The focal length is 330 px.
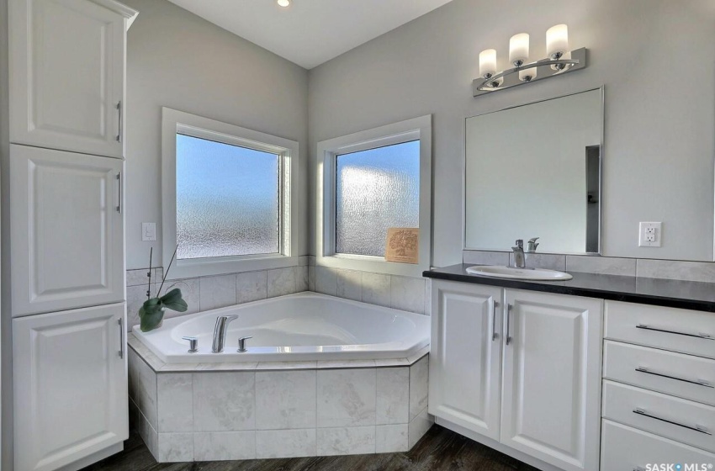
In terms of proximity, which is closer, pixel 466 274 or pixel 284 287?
pixel 466 274

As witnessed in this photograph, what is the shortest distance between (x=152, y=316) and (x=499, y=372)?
1898 mm

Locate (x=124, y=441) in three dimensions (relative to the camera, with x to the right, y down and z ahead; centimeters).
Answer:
(-124, 110, 173)

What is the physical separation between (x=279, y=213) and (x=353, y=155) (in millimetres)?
860

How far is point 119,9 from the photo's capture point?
4.97 feet

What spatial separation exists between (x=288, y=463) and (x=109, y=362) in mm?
974

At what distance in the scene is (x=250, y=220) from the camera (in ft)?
9.12

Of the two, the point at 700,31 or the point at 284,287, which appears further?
the point at 284,287

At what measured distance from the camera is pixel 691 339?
3.73 ft

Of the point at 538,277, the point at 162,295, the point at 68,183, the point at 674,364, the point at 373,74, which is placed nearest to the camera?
the point at 674,364

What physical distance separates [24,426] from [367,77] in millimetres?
2843

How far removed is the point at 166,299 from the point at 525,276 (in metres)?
2.06

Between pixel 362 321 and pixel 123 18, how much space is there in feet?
7.57

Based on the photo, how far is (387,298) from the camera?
8.41 ft

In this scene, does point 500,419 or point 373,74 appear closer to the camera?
point 500,419

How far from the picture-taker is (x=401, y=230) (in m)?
2.55

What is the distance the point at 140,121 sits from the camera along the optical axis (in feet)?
6.77

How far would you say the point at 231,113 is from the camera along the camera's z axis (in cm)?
254

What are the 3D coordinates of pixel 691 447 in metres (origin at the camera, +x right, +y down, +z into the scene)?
(1.18, 0.75, 1.15)

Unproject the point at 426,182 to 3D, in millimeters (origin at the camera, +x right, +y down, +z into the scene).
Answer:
(494, -375, 2318)

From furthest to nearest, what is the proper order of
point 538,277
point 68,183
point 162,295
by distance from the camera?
point 162,295 > point 538,277 > point 68,183

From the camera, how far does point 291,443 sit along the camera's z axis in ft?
5.29

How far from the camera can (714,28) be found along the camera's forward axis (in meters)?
1.42
